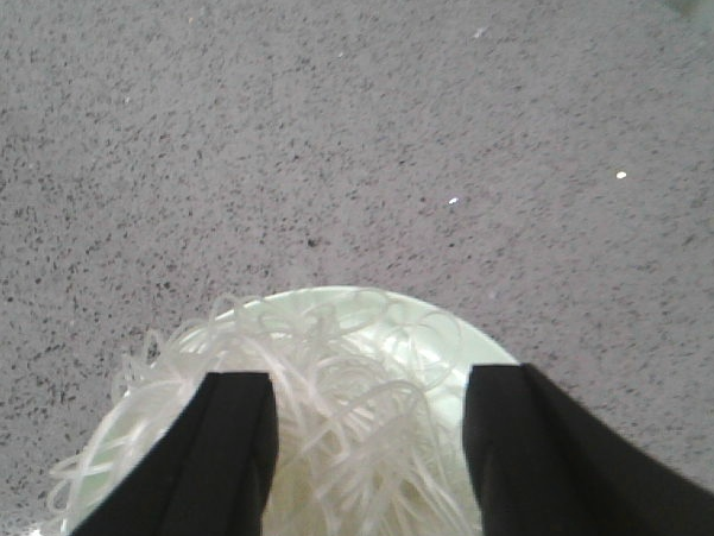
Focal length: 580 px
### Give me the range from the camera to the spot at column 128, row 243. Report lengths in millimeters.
About 277 mm.

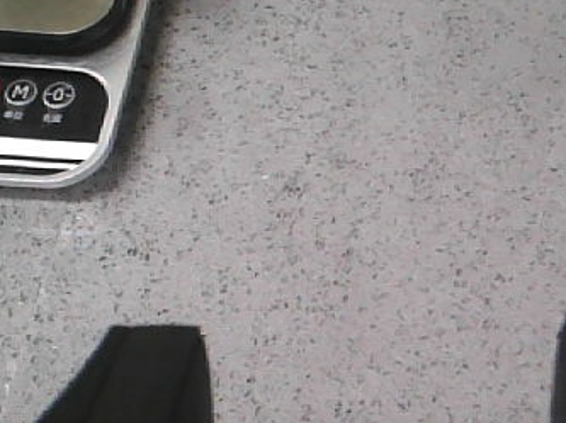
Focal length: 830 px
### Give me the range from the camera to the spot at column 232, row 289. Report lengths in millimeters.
About 310 mm.

